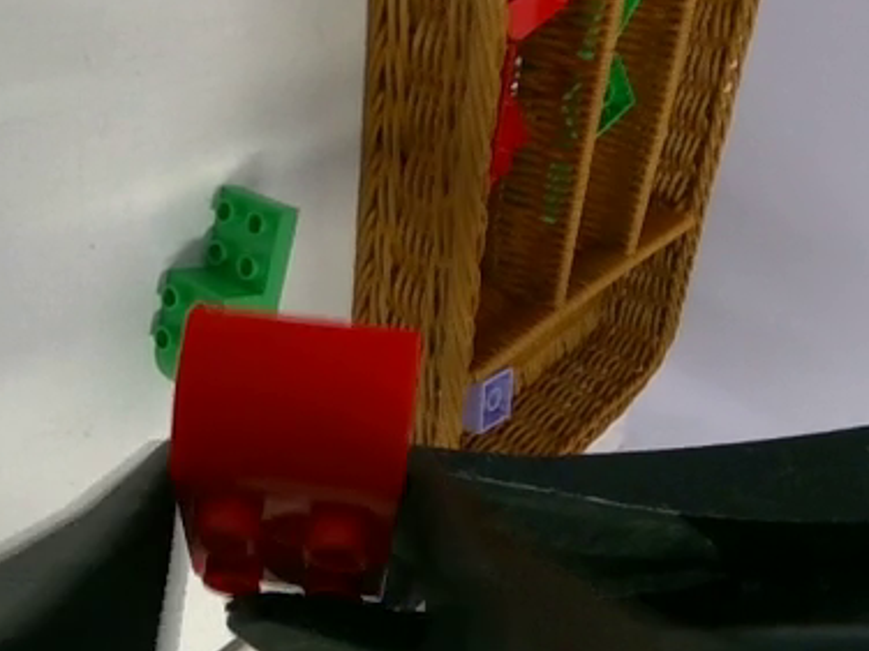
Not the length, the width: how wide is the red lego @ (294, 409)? Approximately 3.2 cm.
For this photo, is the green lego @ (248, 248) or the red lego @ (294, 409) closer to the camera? The red lego.
